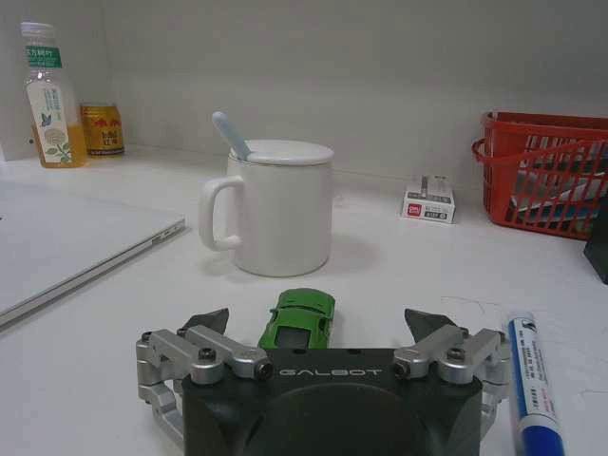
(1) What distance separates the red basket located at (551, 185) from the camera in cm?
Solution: 38 cm
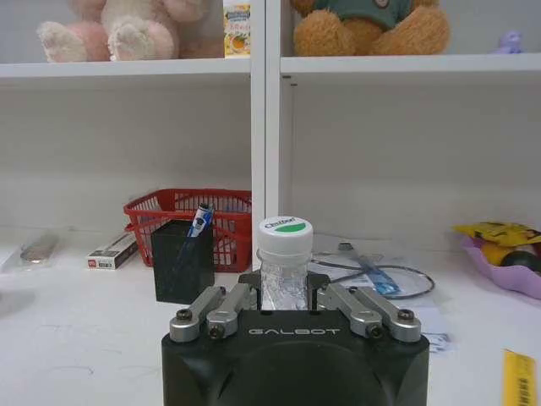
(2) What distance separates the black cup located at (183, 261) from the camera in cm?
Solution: 48 cm
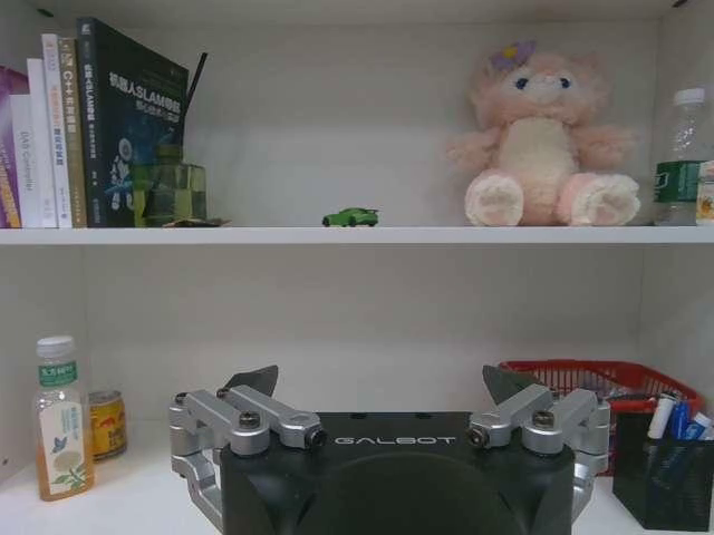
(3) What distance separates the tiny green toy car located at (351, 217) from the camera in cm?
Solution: 55 cm
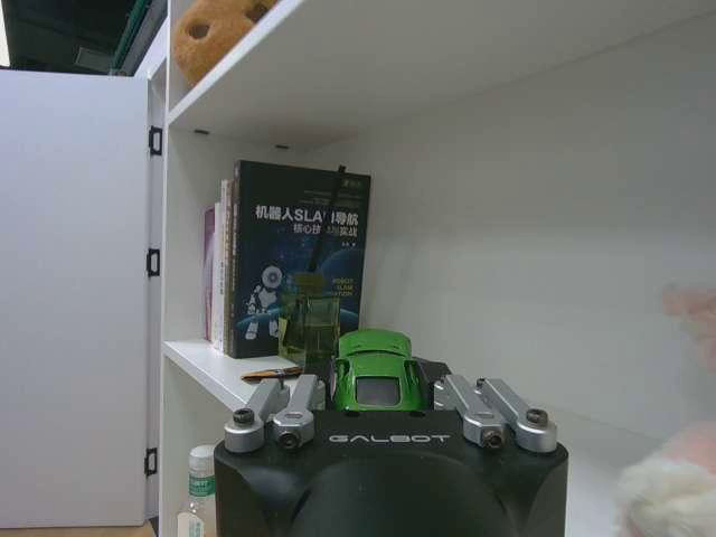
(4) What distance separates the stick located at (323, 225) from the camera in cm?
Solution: 54 cm
